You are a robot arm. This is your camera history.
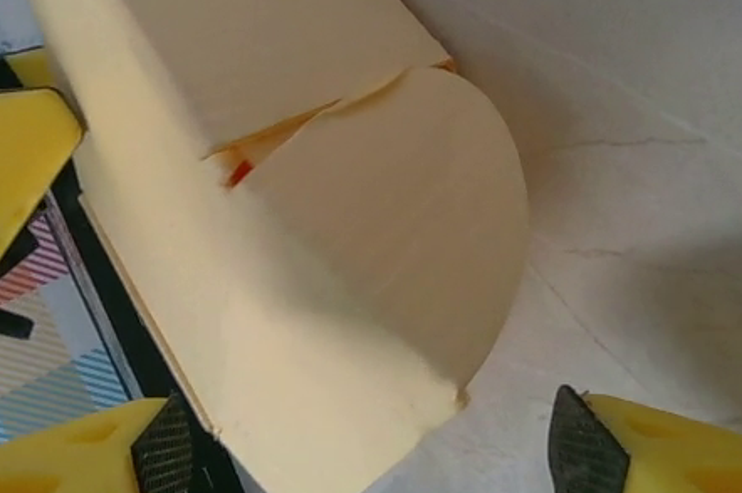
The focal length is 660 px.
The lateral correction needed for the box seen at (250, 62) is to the left.
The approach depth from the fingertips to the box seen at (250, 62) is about 0.025 m.
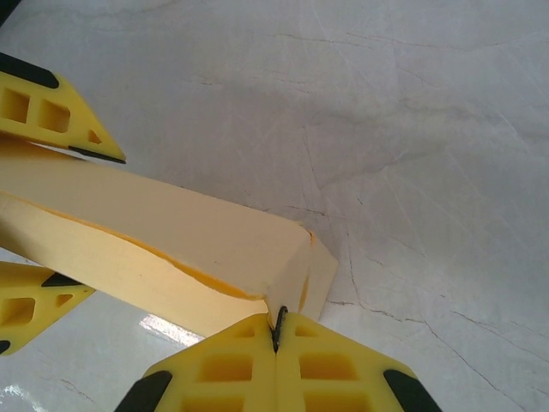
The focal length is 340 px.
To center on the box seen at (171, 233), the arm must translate left.
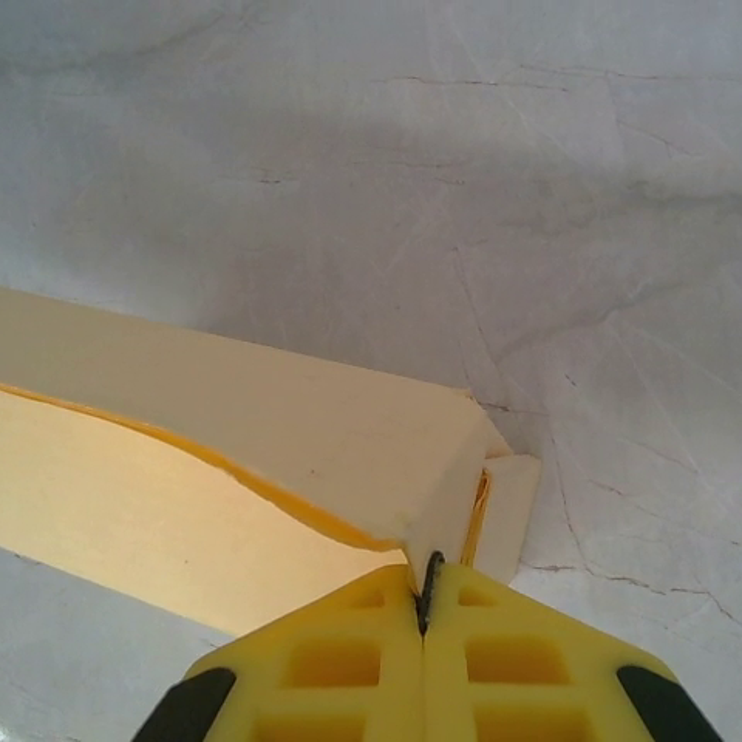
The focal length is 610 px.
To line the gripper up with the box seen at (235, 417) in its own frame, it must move 0.017 m up.
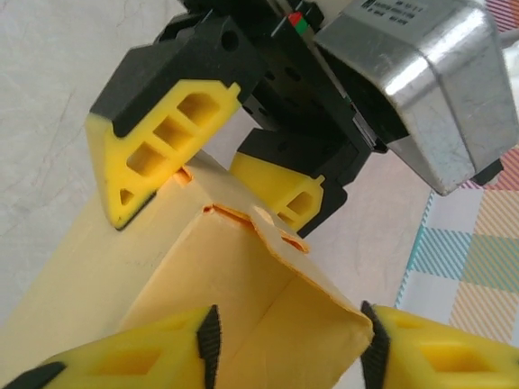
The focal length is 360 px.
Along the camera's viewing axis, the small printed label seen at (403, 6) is 0.075 m out.
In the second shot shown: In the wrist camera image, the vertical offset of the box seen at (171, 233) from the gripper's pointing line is 0.022 m up.
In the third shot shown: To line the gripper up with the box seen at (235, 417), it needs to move 0.033 m to the left.
